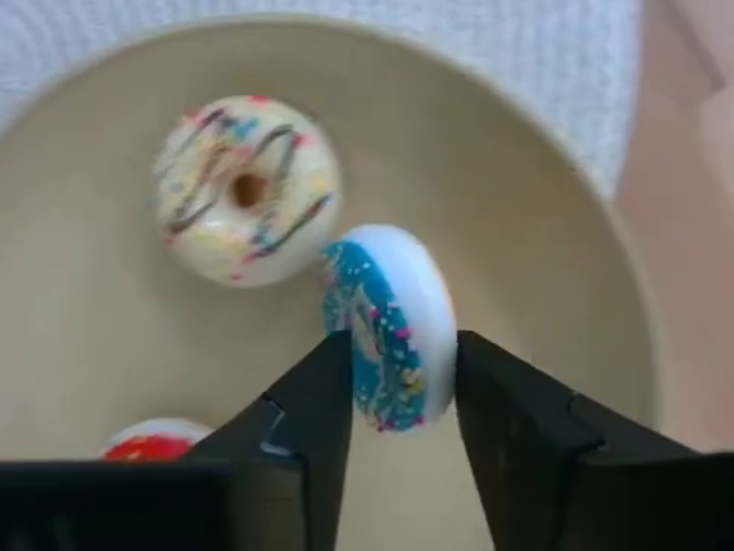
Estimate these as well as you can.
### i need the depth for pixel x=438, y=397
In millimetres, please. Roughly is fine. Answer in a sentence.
The camera is 102 millimeters from pixel x=438, y=397.

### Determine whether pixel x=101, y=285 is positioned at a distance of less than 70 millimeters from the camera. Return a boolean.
False

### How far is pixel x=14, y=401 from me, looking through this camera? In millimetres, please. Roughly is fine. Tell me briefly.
Close to 150 millimeters.

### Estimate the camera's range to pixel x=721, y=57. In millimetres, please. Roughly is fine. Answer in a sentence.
The camera is 136 millimeters from pixel x=721, y=57.

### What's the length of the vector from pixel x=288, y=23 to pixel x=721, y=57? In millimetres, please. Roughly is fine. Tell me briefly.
Somewhere around 117 millimeters.

